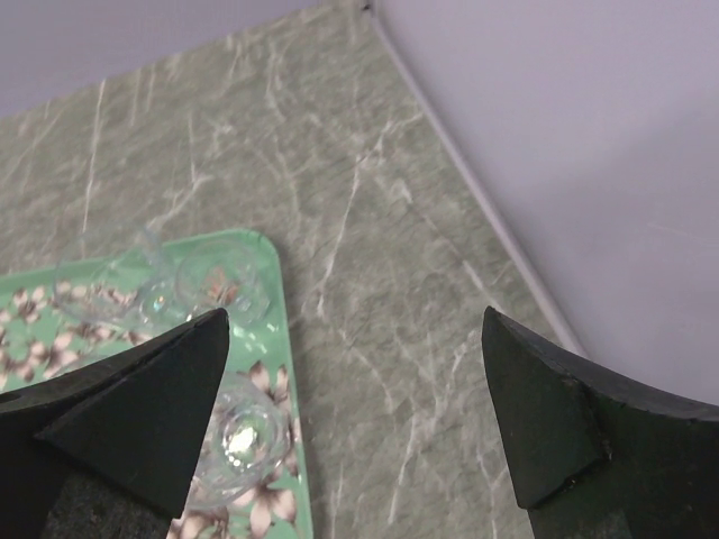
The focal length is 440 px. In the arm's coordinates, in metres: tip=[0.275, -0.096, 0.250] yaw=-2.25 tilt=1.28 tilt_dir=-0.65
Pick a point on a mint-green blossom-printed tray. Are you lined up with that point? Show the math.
Mint-green blossom-printed tray: at (41, 341)
Where the gripper would land if lowered straight down: (388, 402)
Offset right in the picture ≈ -0.323 m
Offset up in the picture ≈ 0.053 m
Picture right, in the arm's axes = (cos(yaw), sin(yaw)) = (cos(-2.25), sin(-2.25)) = (-0.628, -0.778)
Picture up, in the arm's axes = (-sin(yaw), cos(yaw)) = (0.778, -0.628)
Move = offset right × picture right + offset up × picture up = -0.323 × (-0.628, -0.778) + 0.053 × (0.778, -0.628) = (0.244, 0.218) m
Target = tip + move = (0.275, -0.096) + (0.244, 0.218) = (0.519, 0.122) m
Distance to move = √(0.244² + 0.218²) = 0.327 m
Lined up (within 0.02 m)? 0.327 ≥ 0.02, so no
